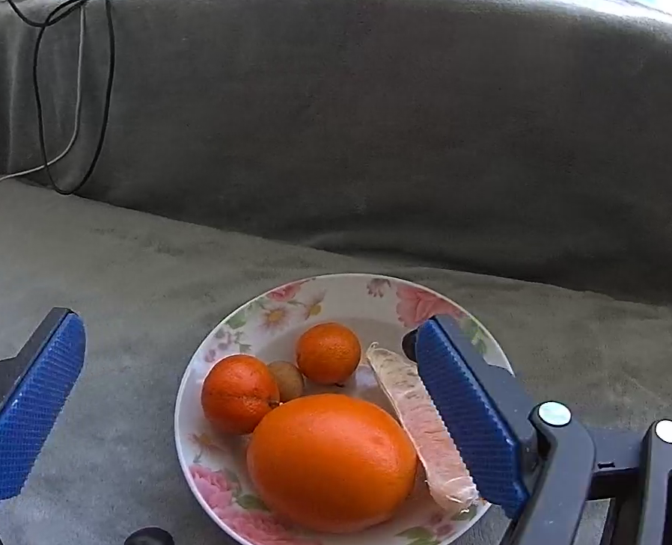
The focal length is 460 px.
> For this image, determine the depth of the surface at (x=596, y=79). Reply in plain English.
As far as I can tell, the surface at (x=596, y=79) is 23.7 cm from the camera.
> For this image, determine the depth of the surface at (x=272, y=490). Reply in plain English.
As far as I can tell, the surface at (x=272, y=490) is 18.5 cm from the camera.
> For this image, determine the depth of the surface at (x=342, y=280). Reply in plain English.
As far as I can tell, the surface at (x=342, y=280) is 29.1 cm from the camera.
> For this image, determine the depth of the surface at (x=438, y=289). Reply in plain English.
As far as I can tell, the surface at (x=438, y=289) is 32.5 cm from the camera.
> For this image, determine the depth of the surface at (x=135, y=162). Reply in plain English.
As far as I can tell, the surface at (x=135, y=162) is 37.3 cm from the camera.
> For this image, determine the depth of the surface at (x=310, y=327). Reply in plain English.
As far as I can tell, the surface at (x=310, y=327) is 26.6 cm from the camera.
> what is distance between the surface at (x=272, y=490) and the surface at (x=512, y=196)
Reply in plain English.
Taking depth into account, the surface at (x=272, y=490) and the surface at (x=512, y=196) are 24.2 cm apart.
